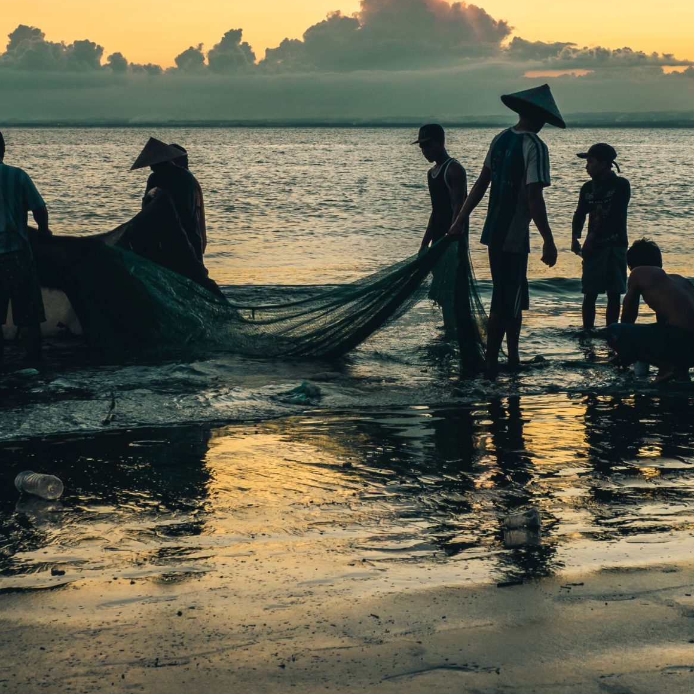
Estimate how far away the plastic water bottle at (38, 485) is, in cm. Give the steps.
Endpoints: (13, 480), (63, 491)
Real size ≈ 22.9 cm
Apparent size = √((63 - 13)² + (491 - 480)²) = 51 px
Focal length ≈ 1150 px
Distance from the camera = focal length · real size / apparent size = 1150 · 22.9 / 51 = 516.4 cm
